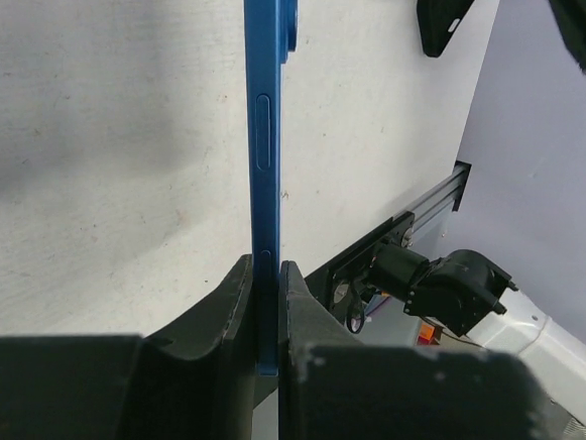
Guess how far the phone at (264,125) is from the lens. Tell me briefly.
About 9.3 centimeters from the camera.
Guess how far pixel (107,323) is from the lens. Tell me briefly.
About 23.0 centimeters from the camera.
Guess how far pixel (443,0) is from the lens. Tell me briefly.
About 38.6 centimeters from the camera.
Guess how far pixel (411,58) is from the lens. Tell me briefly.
About 39.7 centimeters from the camera.
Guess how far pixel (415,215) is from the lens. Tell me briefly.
About 58.2 centimeters from the camera.
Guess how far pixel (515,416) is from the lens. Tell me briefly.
About 3.1 centimeters from the camera.
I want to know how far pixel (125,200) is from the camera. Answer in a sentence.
It's 20.9 centimeters away.
